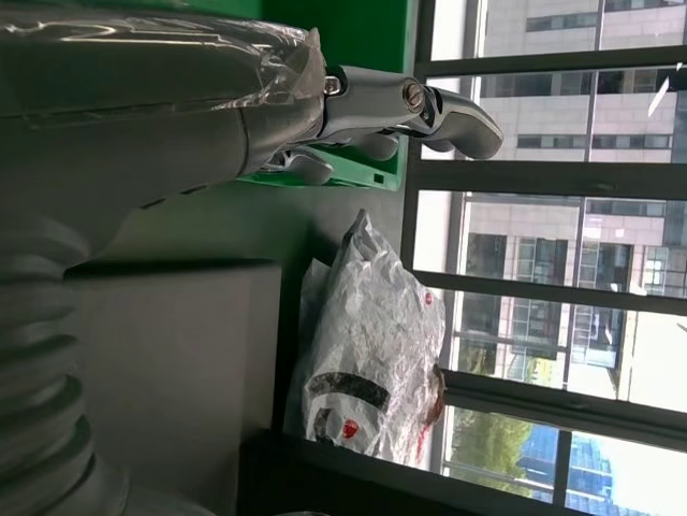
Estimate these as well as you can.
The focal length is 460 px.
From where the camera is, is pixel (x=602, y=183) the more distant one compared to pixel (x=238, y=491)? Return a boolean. True
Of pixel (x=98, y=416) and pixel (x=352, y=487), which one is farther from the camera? pixel (x=352, y=487)
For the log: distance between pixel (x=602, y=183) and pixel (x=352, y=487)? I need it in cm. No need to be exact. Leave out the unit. 139
